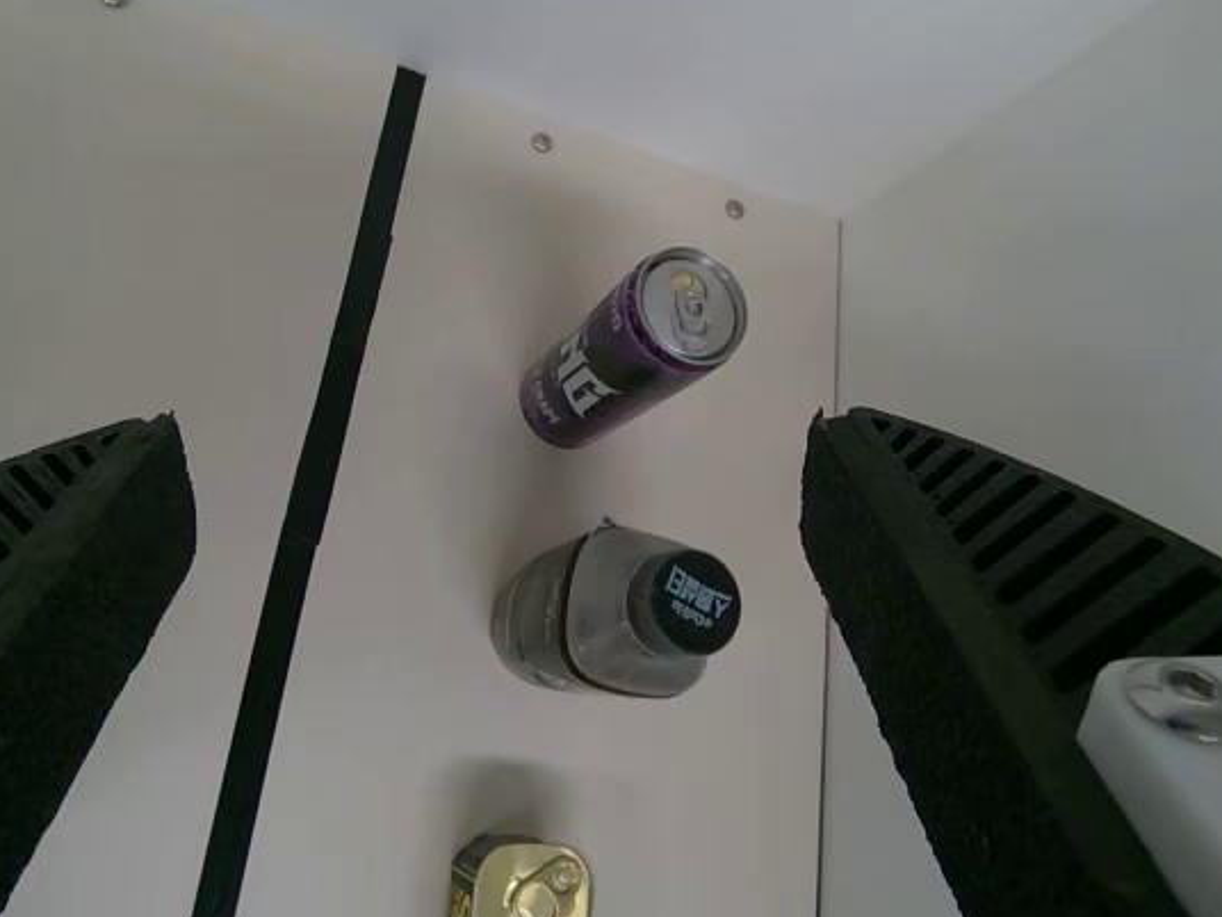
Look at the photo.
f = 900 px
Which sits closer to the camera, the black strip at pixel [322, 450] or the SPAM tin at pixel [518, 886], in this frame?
The SPAM tin
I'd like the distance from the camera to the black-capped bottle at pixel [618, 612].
Around 34.3 cm
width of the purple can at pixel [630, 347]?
Around 5.3 cm
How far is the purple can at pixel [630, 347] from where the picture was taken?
Around 38.5 cm
